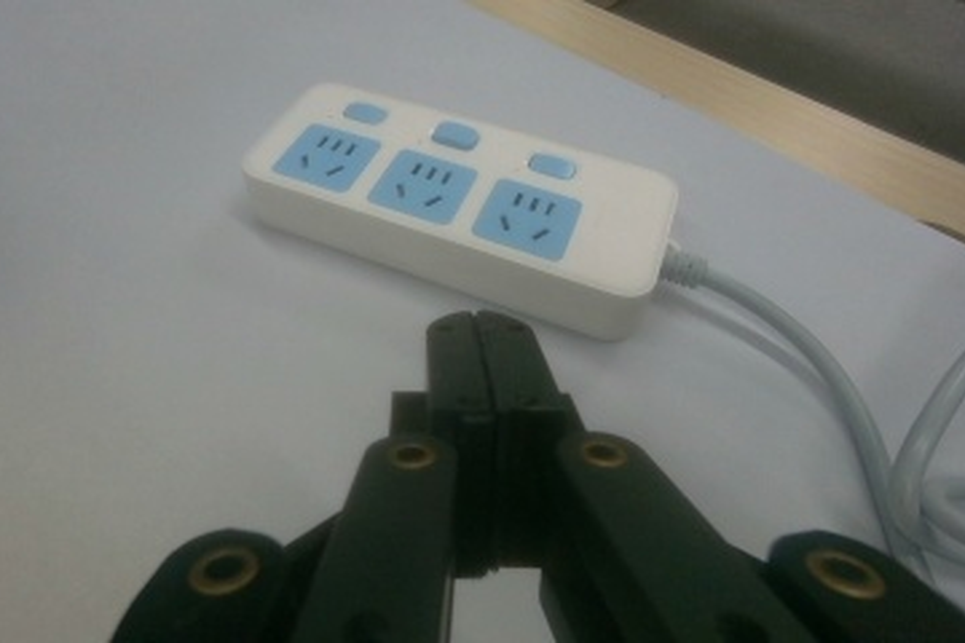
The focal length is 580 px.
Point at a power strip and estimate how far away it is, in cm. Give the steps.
Location: (491, 210)
Edge pixels: (267, 135), (658, 265)
Span in the image = √((658 - 267)² + (265 - 135)²) = 412 px
Real span ≈ 16.4 cm
Depth = focal length · real span / span in the image = 580 · 16.4 / 412 = 23.1 cm
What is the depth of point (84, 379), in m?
0.21
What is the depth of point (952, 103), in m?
1.44
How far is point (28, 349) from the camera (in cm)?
21.4
